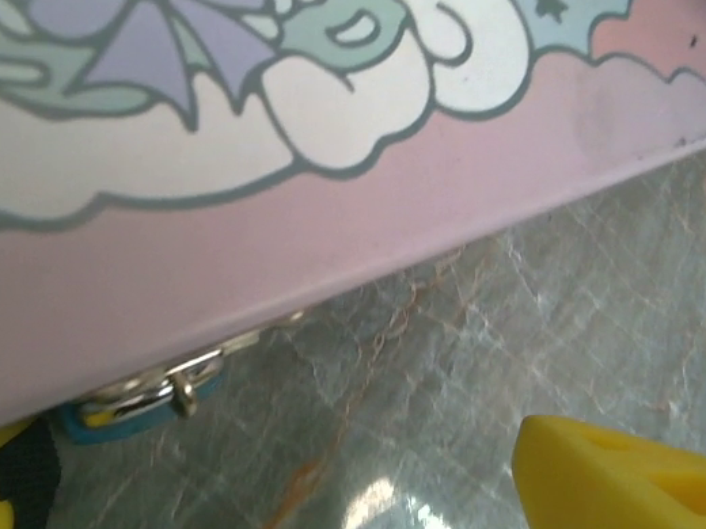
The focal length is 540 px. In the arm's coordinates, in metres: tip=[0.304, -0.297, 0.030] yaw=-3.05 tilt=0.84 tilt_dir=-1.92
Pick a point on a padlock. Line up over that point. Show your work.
Padlock: pixel (112, 415)
Going straight down, the gripper lands at: (243, 434)
Error right in the picture ≈ -0.027 m
Error up in the picture ≈ 0.004 m
Picture right, in the arm's axes = (cos(yaw), sin(yaw)) = (cos(-3.05), sin(-3.05)) = (-0.996, -0.091)
Picture up, in the arm's axes = (-sin(yaw), cos(yaw)) = (0.091, -0.996)
Move = error right × picture right + error up × picture up = -0.027 × (-0.996, -0.091) + 0.004 × (0.091, -0.996) = (0.027, -0.002) m
Goal = tip + move = (0.304, -0.297) + (0.027, -0.002) = (0.331, -0.299) m
Length of the move = √(0.027² + (-0.002)²) = 0.027 m
Lined up already (within 0.02 m)? 0.027 ≥ 0.02, so no
